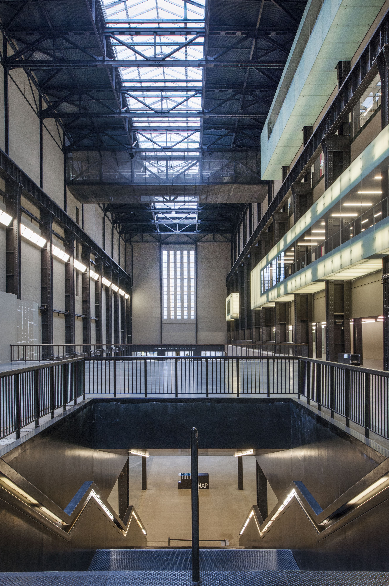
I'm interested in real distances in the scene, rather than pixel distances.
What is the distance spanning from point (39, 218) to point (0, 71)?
958 cm

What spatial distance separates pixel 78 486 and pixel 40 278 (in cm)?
2108

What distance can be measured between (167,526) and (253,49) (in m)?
26.0

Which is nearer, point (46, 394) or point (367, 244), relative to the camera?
point (46, 394)

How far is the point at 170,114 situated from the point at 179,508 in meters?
25.2

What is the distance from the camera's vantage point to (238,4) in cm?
2060

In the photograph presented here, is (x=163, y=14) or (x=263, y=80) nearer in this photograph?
(x=163, y=14)

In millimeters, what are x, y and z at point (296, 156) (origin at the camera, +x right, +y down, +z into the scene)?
(6957, -9341, 27458)

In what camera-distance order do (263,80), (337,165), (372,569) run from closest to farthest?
(372,569) < (337,165) < (263,80)

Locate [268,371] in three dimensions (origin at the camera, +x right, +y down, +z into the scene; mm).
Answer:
(2063, 2183, 11240)

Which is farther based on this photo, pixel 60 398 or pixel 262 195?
pixel 262 195

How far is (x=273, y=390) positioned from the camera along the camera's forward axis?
1243 centimetres

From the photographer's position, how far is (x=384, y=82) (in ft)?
44.5

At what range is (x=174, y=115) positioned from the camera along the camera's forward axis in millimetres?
28552

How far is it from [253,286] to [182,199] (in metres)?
14.1

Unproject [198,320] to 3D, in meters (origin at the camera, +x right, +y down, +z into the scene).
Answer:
(0.59, 4.32, 63.88)

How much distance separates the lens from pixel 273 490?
12.8 metres

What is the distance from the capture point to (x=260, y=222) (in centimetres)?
3755

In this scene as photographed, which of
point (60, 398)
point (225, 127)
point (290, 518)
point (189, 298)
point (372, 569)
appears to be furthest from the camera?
point (189, 298)

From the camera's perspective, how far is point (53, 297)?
31486 millimetres

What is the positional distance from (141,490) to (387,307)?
60.5 feet

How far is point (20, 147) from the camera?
81.4 ft

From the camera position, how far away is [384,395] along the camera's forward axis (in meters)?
6.63
